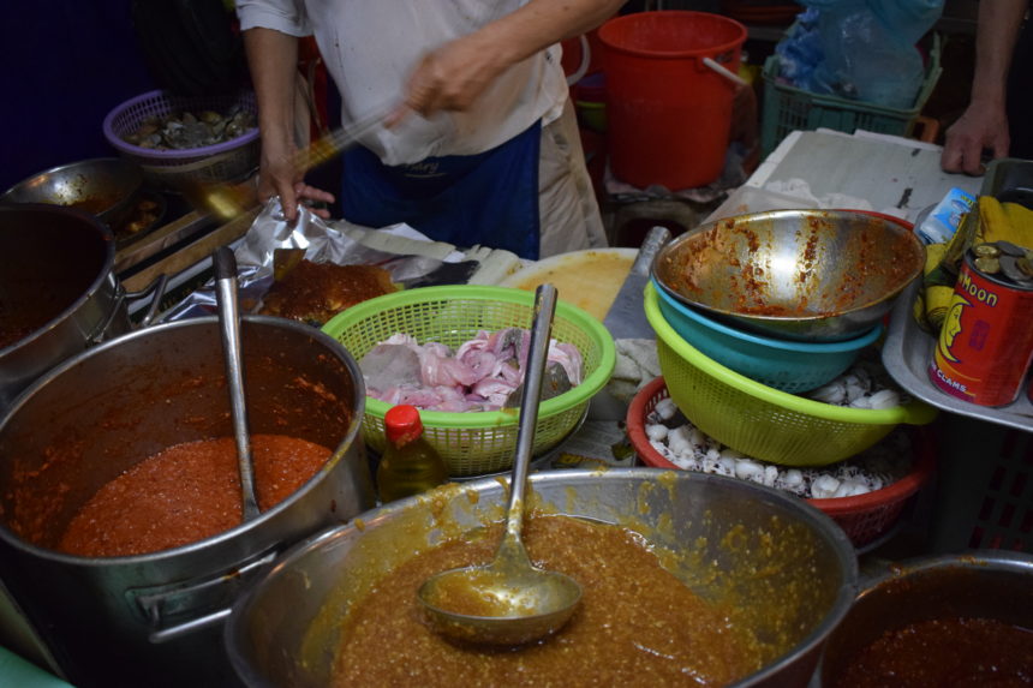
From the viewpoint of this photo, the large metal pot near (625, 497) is 101.4 cm away.
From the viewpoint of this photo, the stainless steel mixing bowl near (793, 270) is 123.4 cm away.
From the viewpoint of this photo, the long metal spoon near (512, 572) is 97.5 cm away.
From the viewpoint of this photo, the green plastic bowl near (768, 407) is 108.1 cm away.
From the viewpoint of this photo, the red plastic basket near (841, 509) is 105.8 cm away.
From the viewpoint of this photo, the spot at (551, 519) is 102.6 cm away.
